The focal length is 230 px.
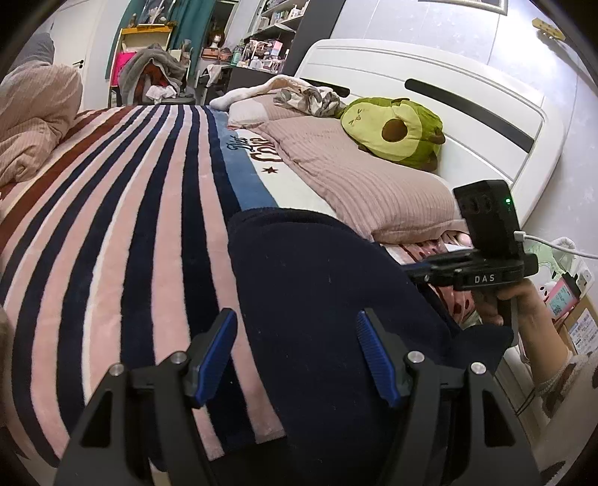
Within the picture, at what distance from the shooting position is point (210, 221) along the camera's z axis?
0.971ft

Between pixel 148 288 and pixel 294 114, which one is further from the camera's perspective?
pixel 294 114

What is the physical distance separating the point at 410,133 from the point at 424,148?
0.186 feet

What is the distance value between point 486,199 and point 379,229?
180 millimetres

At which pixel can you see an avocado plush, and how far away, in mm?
(396, 131), 553 mm

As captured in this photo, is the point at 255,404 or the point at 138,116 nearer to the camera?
the point at 255,404

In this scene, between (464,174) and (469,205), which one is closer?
(469,205)

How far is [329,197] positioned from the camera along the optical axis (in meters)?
0.42

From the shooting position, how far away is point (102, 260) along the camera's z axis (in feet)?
0.61

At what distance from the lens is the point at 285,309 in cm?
14.6

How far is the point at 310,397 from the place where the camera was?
0.10 m

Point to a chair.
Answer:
(153, 74)

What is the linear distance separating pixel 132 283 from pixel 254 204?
0.756 ft

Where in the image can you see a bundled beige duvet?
(34, 120)

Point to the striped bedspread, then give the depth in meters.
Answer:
(111,225), 0.228 meters

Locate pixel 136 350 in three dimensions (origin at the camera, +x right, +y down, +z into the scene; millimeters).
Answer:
(-129, 80, 139)

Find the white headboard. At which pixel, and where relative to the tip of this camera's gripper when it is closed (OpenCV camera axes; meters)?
[447,100], offset (0.504, -0.540, 0.382)

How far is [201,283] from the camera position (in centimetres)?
21.5

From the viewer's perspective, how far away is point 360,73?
792 mm

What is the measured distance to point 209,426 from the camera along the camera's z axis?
122mm

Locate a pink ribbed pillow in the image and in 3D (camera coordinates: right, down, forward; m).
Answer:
(358, 179), at (0.111, -0.131, 0.391)

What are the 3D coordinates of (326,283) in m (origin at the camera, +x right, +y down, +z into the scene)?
(0.020, 0.022, 0.158)

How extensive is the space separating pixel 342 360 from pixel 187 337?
129mm
